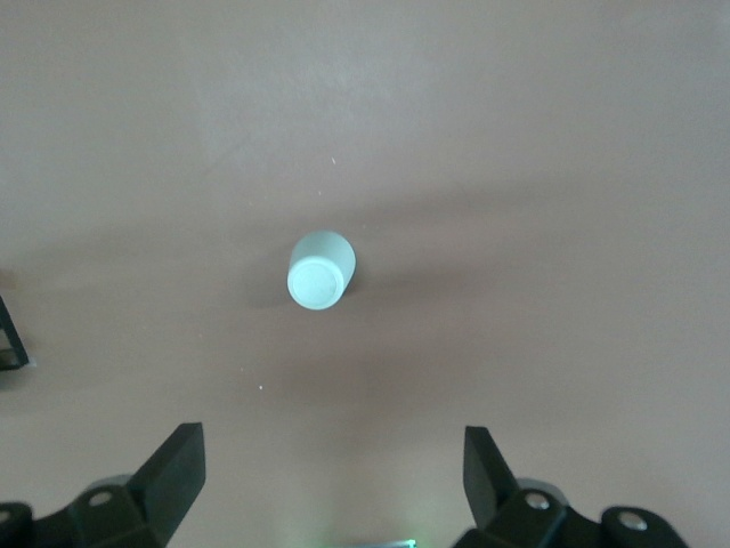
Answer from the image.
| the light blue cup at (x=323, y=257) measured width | 6.4cm. |
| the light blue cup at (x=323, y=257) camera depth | 43.8cm. |
